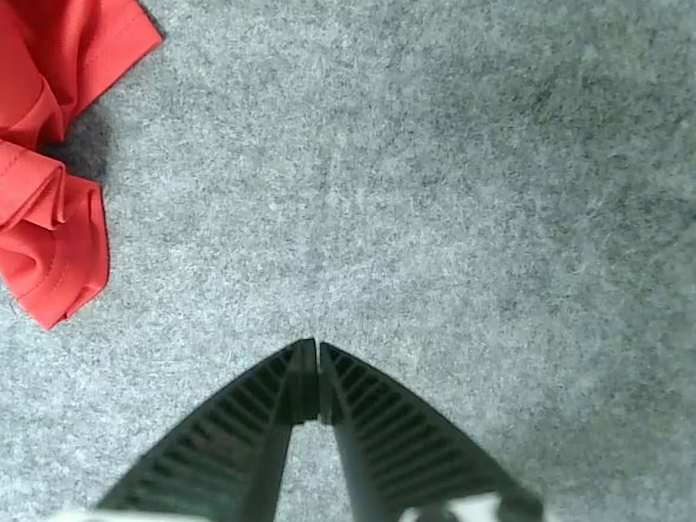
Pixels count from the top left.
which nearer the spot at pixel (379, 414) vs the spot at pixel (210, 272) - The spot at pixel (379, 414)
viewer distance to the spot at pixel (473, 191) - 0.219 m
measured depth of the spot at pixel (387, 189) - 0.219 m
